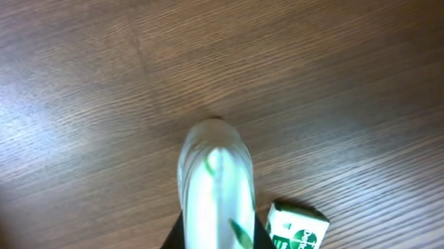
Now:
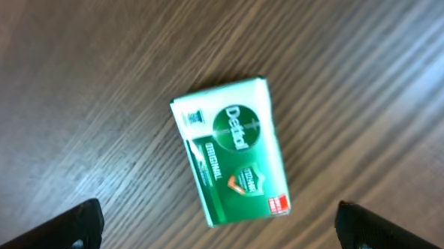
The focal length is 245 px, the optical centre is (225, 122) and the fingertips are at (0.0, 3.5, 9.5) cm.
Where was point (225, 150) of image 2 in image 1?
out of view
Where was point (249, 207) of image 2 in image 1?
out of view
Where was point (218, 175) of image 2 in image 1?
out of view
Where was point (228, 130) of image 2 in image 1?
[299, 241]
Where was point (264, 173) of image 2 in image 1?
out of view
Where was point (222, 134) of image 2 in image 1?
[295, 241]
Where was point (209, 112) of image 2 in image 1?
[296, 227]
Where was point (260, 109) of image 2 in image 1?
[319, 238]
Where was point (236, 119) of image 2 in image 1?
[306, 237]
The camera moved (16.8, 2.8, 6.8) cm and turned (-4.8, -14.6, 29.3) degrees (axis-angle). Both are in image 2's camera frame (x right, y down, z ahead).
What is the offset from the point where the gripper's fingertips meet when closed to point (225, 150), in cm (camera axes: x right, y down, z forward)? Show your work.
In image 1: out of view, so can't triangulate
Estimated depth ≈ 14.5 cm
Right of the camera = (x − centre x) × depth / focal length = (225 − 225) × 14.5 / 245 = 0.0 cm
Down from the camera = (y − centre y) × depth / focal length = (150 − 122) × 14.5 / 245 = 1.7 cm
Offset = (right, down, depth) − fingertips = (0.0, 1.7, 14.5) − (0.0, 3.5, 9.5) = (0.0, -1.8, 5.0) cm
Between the fingers? no
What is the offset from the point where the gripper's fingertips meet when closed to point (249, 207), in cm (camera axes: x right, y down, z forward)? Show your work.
In image 1: out of view, so can't triangulate
Estimated depth ≈ 15.2 cm
Right of the camera = (x − centre x) × depth / focal length = (249 − 225) × 15.2 / 245 = 1.5 cm
Down from the camera = (y − centre y) × depth / focal length = (207 − 122) × 15.2 / 245 = 5.3 cm
Offset = (right, down, depth) − fingertips = (1.5, 5.3, 15.2) − (0.0, 3.5, 9.5) = (1.5, 1.8, 5.7) cm
Between the fingers? no
